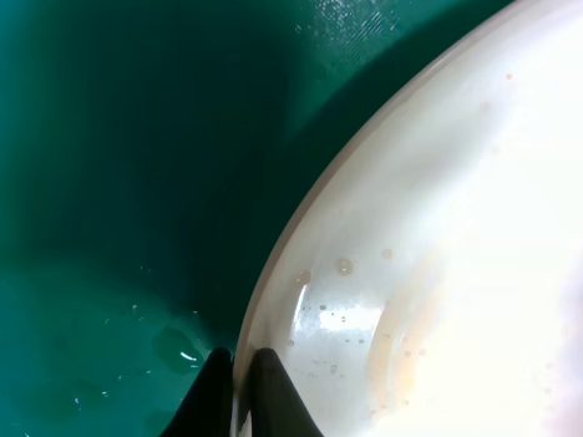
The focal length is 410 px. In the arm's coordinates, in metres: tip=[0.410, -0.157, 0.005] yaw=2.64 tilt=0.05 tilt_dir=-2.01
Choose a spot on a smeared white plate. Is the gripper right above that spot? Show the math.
Smeared white plate: at (444, 310)
Spot straight below the gripper: (239, 342)
Offset right in the picture ~ 0.048 m
Offset up in the picture ~ 0.012 m
Picture right, in the arm's axes = (cos(yaw), sin(yaw)) = (cos(2.64), sin(2.64)) = (-0.877, 0.481)
Picture up, in the arm's axes = (-sin(yaw), cos(yaw)) = (-0.481, -0.877)
Move = offset right * picture right + offset up * picture up = 0.048 * (-0.877, 0.481) + 0.012 * (-0.481, -0.877) = (-0.048, 0.013) m
Target = tip + move = (0.410, -0.157) + (-0.048, 0.013) = (0.362, -0.144) m
Distance to move = sqrt((-0.048)**2 + 0.013**2) = 0.050 m
Lined up (within 0.02 m)? 0.050 >= 0.02, so no
